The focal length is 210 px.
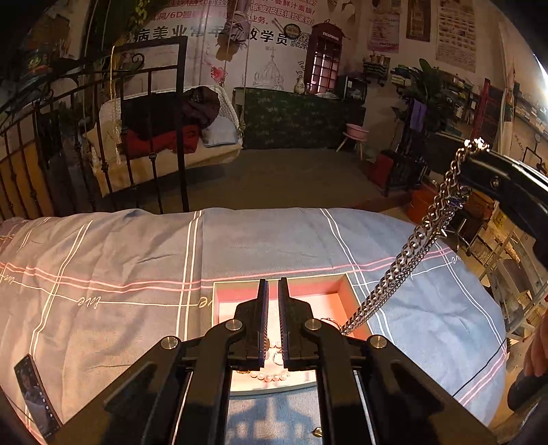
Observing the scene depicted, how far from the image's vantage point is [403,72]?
1748 millimetres

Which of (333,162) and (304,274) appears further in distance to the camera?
(333,162)

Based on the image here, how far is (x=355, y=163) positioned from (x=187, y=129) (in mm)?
2057

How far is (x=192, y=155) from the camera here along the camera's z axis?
1238mm

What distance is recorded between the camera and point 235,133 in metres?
1.39

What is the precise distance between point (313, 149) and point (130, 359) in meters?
2.90

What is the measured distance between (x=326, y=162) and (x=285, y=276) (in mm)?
2227

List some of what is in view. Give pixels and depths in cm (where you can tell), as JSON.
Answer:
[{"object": "phone", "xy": [34, 394]}, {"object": "blue checked sheet", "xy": [137, 246], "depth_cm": 36.8}, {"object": "heavy silver chain", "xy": [404, 257]}, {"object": "shallow pink box", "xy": [346, 291], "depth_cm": 30.5}]

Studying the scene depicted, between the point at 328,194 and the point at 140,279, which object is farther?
the point at 328,194

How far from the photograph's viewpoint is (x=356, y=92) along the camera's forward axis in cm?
251.7

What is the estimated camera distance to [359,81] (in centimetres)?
241.6

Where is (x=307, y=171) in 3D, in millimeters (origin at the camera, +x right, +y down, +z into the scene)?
(330, -589, 2029)

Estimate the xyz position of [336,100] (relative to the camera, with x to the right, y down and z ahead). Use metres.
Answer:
(0.862, -1.781, 2.397)

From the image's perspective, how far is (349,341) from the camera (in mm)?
72

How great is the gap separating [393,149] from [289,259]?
2.84m

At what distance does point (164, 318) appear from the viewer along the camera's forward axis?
0.27 meters

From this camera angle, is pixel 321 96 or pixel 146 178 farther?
pixel 321 96

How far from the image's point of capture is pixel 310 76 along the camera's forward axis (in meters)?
2.36
